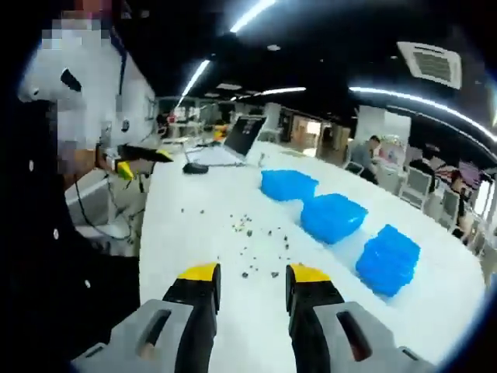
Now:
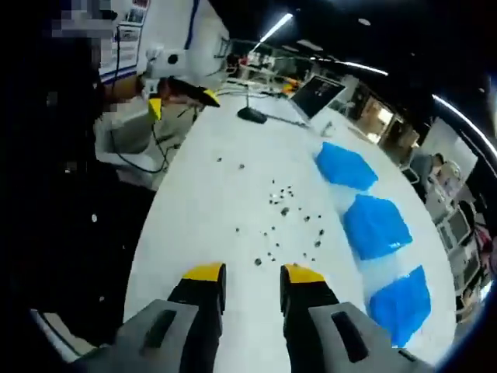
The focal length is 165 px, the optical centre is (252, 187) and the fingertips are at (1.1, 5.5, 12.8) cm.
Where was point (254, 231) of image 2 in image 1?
[231, 255]
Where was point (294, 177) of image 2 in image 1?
[247, 207]
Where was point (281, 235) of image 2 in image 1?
[254, 251]
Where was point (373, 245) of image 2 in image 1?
[334, 229]
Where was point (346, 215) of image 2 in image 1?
[301, 219]
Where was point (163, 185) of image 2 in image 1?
[144, 242]
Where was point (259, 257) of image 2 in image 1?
[244, 271]
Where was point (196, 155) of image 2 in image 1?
[162, 212]
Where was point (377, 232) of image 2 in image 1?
[333, 219]
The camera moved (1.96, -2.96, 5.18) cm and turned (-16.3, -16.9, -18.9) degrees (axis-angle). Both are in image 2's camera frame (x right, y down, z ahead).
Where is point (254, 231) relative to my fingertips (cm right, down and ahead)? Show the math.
Match in image 1: (231, 255)
Lens distortion: too large to triangulate
Depth ≈ 22.2 cm
Right of the camera ≈ 0.3 cm
Down from the camera ≈ 6.1 cm
From the fingertips = (right, down, depth) − fingertips = (0.3, 6.1, 22.2) − (1.1, 5.5, 12.8) = (-0.8, 0.6, 9.4) cm
If I closed now, would that point be between the fingertips? no
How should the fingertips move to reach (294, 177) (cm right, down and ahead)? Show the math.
Match in image 1: (247, 207)
Lens distortion: small
Corrected for the turn = (247, 207) rotated by (16.3, 16.9, 18.9) degrees = (298, 166)
Shift in y = 166 − 177 = -11 px
Pixels from centre = 166 − 187 = -21 px
Depth = (focal length × move down − pixels from centre × move ahead) / shift = (165 × (-2.96) − (-21) × 5.18) / (-11) = (-488.4 − (-108.78)) / (-11) = -379.62 / (-11) = 34.5 cm
Right of the camera ≈ 9.1 cm
Down from the camera ≈ -2.2 cm
From the fingertips = (right, down, depth) − fingertips = (9.1, -2.2, 34.5) − (1.1, 5.5, 12.8) = (8.0, -7.7, 21.7) cm
If I closed now, would that point be between the fingertips? no
